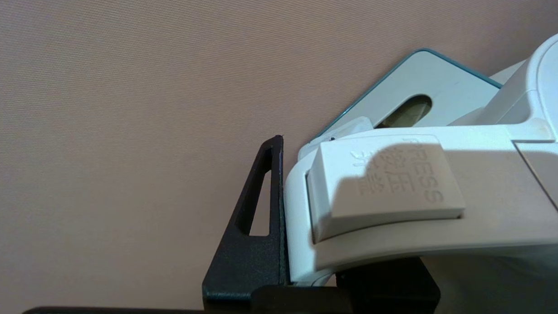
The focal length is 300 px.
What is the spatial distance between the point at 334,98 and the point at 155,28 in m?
0.195

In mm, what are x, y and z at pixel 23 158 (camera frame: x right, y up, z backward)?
(-225, -1, -259)

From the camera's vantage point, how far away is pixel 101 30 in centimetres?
22.4

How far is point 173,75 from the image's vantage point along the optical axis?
26.1cm

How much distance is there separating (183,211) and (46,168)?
0.142m

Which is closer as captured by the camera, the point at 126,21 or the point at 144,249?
the point at 126,21

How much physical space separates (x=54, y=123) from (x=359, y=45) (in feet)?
0.972

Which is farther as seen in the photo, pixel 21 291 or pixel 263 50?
pixel 21 291

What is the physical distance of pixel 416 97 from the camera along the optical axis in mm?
282

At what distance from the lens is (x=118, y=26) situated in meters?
0.226

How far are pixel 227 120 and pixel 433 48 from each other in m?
0.257

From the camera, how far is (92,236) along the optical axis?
32.8 cm

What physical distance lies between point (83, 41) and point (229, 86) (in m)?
0.119

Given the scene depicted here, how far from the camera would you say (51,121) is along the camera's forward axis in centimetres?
24.9

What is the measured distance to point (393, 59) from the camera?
338 millimetres

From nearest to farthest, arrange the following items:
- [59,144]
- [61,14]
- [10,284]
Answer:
1. [61,14]
2. [59,144]
3. [10,284]

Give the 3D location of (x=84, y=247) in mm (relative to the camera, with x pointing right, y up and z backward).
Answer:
(-222, -104, -334)

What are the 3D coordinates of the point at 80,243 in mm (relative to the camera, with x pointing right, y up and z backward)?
(-223, -98, -329)

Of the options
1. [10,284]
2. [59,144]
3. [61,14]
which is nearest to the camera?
[61,14]

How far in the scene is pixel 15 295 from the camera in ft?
1.126

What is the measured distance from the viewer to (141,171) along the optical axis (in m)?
0.303

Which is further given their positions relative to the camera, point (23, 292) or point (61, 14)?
point (23, 292)

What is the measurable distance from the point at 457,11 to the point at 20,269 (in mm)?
566
